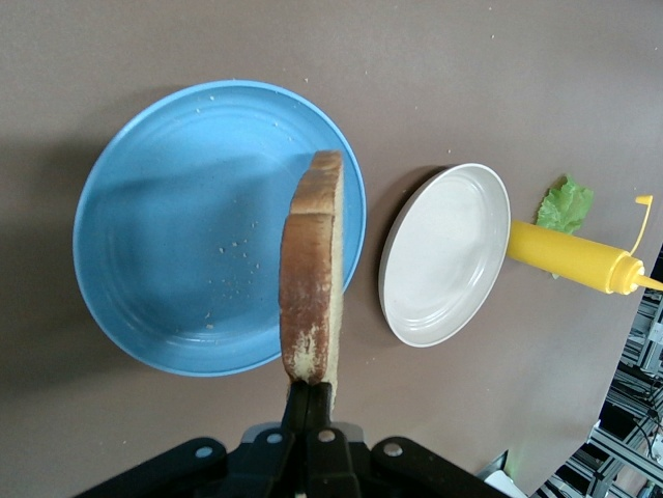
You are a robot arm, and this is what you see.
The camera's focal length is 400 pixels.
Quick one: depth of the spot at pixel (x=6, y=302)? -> 219 mm
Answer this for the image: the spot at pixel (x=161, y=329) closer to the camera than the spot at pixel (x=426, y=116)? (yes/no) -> yes
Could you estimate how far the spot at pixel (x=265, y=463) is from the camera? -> 103 mm
